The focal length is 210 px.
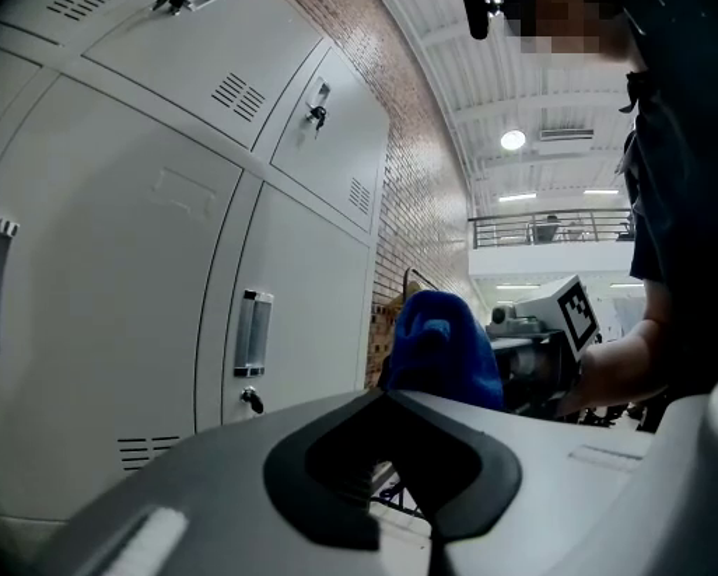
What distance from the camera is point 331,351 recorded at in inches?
14.29

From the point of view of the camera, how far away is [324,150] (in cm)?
35.4

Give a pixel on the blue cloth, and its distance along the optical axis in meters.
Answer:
(441, 349), 0.121 meters

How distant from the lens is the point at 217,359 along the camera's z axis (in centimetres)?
21.6

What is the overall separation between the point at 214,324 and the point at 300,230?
17.8 cm

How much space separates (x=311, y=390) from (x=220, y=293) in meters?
0.203

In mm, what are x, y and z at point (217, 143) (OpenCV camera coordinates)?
(-177, -174, 207)

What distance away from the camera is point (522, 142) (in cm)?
299.6

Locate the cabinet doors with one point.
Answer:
(119, 283)

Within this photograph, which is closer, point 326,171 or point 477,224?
point 326,171

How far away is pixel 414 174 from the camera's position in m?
1.903

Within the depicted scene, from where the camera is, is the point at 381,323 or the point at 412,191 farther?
the point at 412,191

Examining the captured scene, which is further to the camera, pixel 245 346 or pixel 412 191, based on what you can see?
pixel 412 191

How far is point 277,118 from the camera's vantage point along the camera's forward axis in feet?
0.888

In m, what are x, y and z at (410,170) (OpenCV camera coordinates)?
(0.473, -1.129, 1.823)

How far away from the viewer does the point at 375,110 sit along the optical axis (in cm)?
51.0

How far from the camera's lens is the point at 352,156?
42.2 cm

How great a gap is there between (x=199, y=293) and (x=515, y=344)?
308mm

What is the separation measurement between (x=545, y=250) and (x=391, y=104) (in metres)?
3.791
